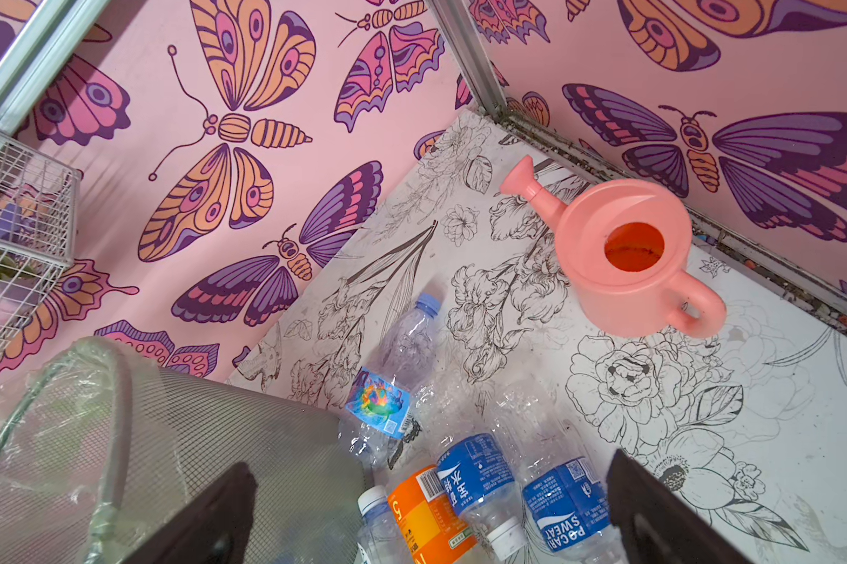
Query: Were the wrist camera rolled upside down about its lens axis, would the pink watering can near (x=622, y=230) show up to the left or right of the barcode label near (x=431, y=484)?
Result: Left.
Query: Measuring how far the barcode label near (x=431, y=484) is from the pink watering can near (x=622, y=230), with the tape's end hooked on the pink watering can near (x=622, y=230), which way does the tape run across the photo: right or left?
Result: Left.
